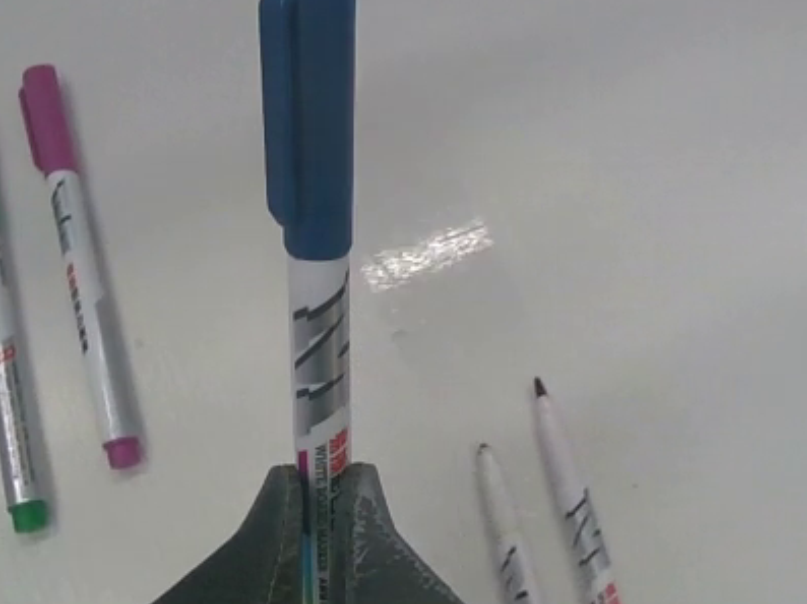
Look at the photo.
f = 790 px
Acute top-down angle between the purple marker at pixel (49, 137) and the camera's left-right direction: 71 deg
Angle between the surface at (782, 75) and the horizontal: 0 deg
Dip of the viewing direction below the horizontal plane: 67 deg
